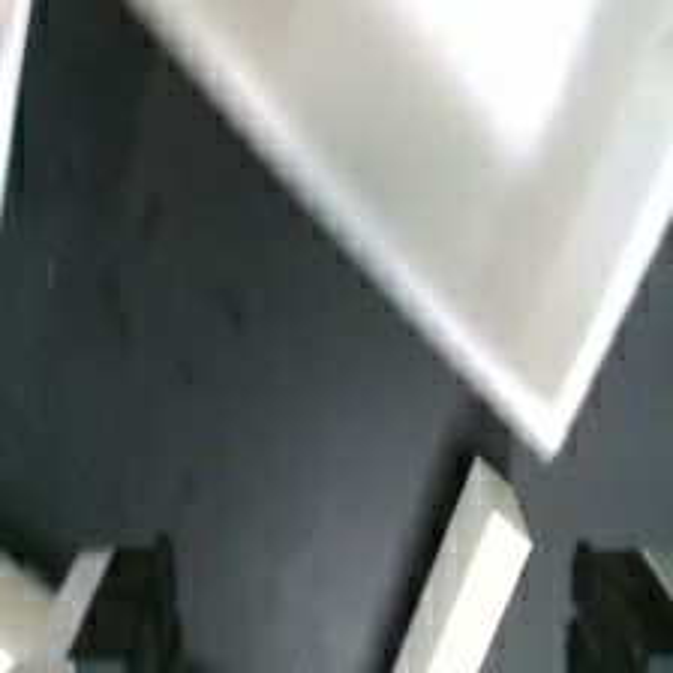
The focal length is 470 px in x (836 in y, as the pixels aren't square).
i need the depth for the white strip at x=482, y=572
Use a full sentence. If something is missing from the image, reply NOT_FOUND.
Measured from the camera, the white strip at x=482, y=572 is 21.8 cm away.
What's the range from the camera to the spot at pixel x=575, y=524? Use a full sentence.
From the viewpoint of this photo, the spot at pixel x=575, y=524 is 24.5 cm away.
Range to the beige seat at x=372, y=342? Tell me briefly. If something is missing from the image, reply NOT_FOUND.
NOT_FOUND
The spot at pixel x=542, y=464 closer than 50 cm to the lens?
yes
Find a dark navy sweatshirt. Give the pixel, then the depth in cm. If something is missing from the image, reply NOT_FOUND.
NOT_FOUND
